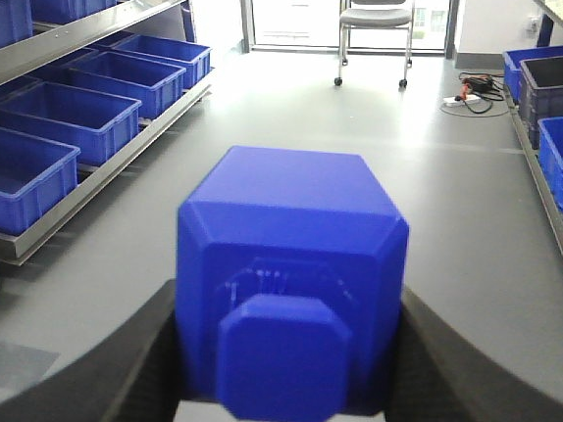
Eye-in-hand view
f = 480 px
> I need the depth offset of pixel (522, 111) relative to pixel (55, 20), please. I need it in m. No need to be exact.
0.5 m
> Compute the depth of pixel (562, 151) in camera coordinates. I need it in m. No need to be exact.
1.8 m
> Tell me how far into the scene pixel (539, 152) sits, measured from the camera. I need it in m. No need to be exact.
1.8 m
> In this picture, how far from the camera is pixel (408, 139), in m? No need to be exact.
2.6 m
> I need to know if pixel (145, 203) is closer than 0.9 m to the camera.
no
